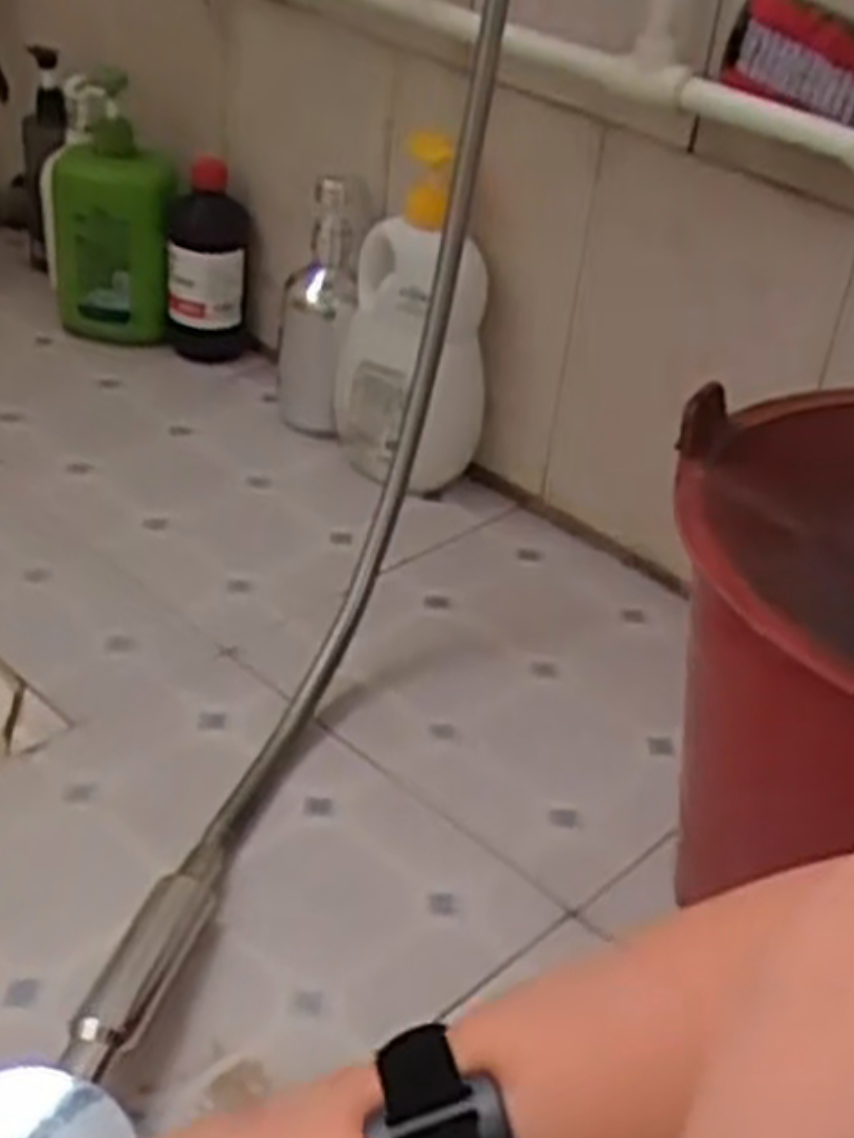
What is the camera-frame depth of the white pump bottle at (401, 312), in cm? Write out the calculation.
Edge pixels: (422, 130), (413, 494)
Real size parallel to the image plane ≈ 27.7 cm
Size in pixels = √((422 − 413)² + (494 − 130)²) = 364 px
Focal length ≈ 1400 px
Depth = focal length × real size / size in pixels = 1400 × 27.7 / 364 = 106.5 cm
